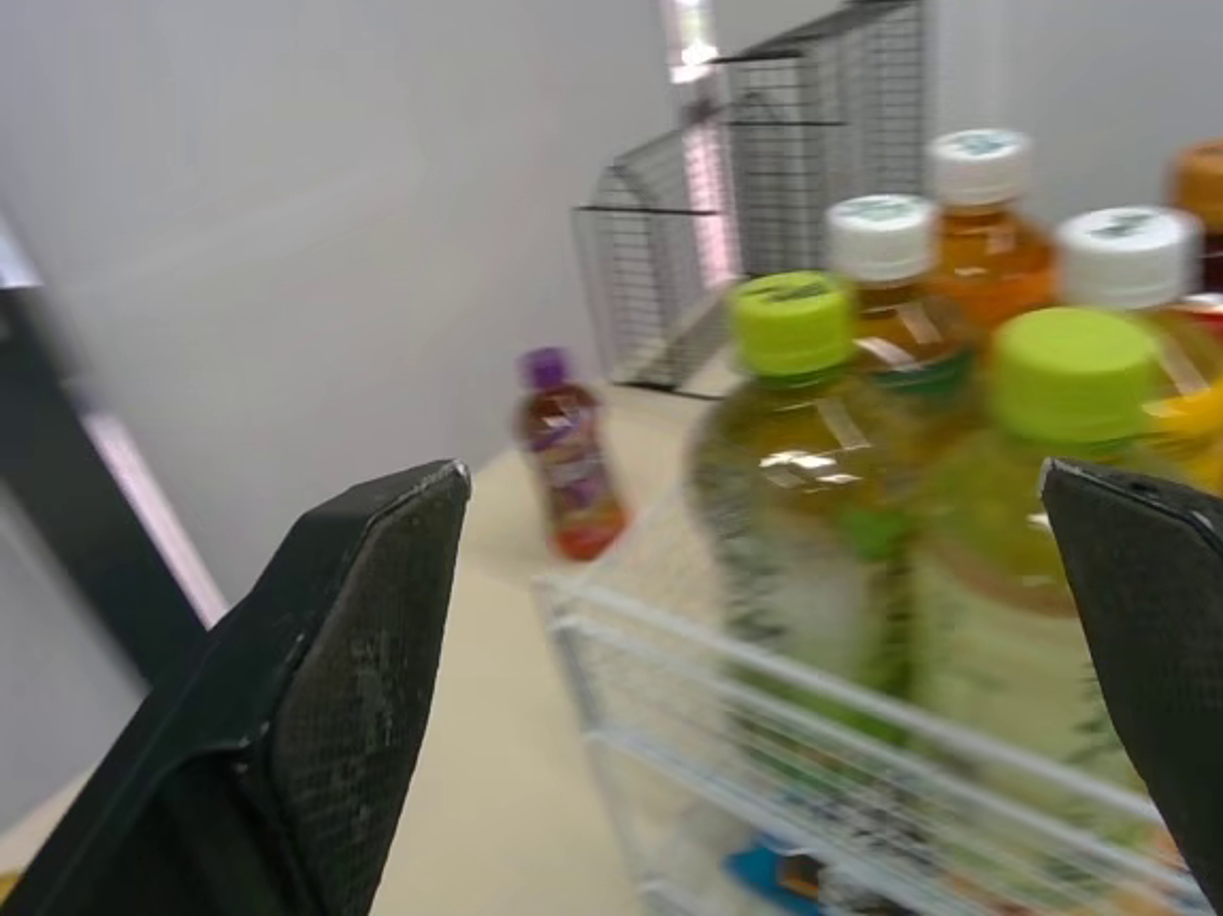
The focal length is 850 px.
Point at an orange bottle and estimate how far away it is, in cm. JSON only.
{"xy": [996, 254], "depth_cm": 28.3}
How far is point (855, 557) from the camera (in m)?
0.20
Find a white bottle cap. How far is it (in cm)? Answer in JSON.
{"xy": [883, 235], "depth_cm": 23.7}
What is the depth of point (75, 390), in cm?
59.5
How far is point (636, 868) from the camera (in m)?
0.39
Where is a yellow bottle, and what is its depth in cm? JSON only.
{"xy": [1130, 256], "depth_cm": 20.2}
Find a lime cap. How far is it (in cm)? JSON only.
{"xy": [793, 318], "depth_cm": 19.5}
